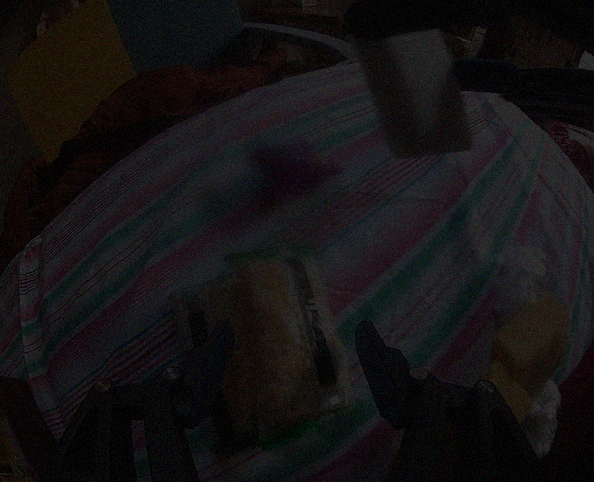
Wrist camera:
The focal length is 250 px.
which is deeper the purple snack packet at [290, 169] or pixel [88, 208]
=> Pixel [88, 208]
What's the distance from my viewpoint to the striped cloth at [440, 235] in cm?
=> 17.1 cm
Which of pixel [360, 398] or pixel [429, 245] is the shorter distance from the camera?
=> Pixel [360, 398]
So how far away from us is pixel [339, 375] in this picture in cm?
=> 11.3 cm
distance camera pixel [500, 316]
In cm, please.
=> 13.4 cm
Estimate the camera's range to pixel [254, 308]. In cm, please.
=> 11.9 cm
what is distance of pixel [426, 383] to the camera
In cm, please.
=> 6.4 cm
